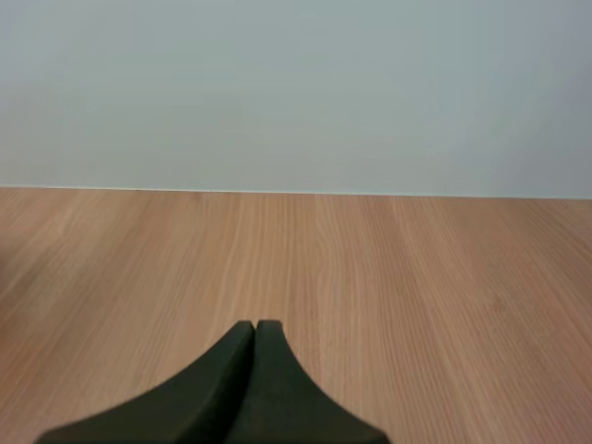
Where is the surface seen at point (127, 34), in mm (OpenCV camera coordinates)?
(-149, -166, 342)

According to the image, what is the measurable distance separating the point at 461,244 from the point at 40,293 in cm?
36.7

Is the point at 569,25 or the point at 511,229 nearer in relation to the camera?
the point at 569,25

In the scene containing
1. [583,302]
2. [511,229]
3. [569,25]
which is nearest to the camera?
[583,302]

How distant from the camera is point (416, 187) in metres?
0.428

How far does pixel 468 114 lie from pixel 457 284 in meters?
0.174

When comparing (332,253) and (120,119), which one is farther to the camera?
(120,119)

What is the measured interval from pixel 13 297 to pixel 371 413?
28.1 centimetres

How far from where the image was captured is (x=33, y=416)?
0.218 m

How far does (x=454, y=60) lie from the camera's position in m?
0.349

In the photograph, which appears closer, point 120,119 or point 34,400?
point 34,400

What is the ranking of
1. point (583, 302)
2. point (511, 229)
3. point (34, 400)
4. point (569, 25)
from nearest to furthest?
point (34, 400)
point (583, 302)
point (569, 25)
point (511, 229)

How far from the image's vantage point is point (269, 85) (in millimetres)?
365

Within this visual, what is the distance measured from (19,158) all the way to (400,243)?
0.412m

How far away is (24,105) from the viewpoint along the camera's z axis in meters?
0.382

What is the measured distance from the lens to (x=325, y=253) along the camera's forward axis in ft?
1.145

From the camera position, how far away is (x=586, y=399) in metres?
0.232

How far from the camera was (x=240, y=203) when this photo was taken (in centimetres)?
41.9

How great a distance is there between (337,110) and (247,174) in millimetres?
118

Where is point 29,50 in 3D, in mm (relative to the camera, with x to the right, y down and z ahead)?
(-242, -156, 353)

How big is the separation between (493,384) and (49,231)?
39.7cm

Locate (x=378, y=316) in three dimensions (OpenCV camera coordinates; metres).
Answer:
(0.062, 0.072, 0.287)

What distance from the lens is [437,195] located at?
43.3cm
